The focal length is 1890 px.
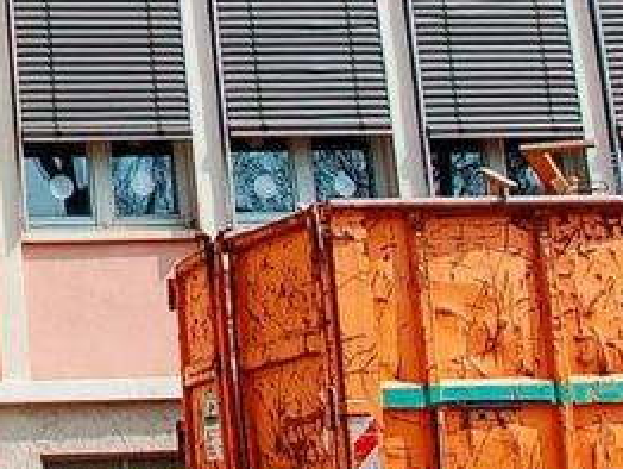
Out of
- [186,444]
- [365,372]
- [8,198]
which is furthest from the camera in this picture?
[8,198]

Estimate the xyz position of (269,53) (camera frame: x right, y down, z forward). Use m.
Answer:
(-0.32, -1.39, 14.52)

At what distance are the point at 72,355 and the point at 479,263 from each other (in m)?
4.52

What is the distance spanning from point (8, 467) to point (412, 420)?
14.7 feet

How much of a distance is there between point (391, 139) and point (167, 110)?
5.87 ft

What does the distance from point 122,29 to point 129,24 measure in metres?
0.07

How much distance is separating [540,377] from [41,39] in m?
5.62

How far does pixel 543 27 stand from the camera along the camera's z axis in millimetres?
15238

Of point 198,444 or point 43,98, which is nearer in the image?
point 198,444

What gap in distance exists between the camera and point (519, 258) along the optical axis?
1007 cm

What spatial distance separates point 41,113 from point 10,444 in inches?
96.1

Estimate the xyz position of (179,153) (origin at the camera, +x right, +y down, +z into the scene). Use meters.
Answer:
(-1.00, -0.61, 14.33)

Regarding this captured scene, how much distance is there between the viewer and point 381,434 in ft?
31.3

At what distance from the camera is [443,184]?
586 inches

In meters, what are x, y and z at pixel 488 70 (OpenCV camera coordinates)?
(1.39, -1.29, 14.99)

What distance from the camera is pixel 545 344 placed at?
9999mm

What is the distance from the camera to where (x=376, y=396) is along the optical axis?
31.4 ft

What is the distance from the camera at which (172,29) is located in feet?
47.1

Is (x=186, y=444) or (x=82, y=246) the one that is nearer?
(x=186, y=444)

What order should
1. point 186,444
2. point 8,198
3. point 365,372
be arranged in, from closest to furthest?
point 365,372 < point 186,444 < point 8,198

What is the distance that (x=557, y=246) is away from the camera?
10.1 meters

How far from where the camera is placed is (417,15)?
1491 centimetres
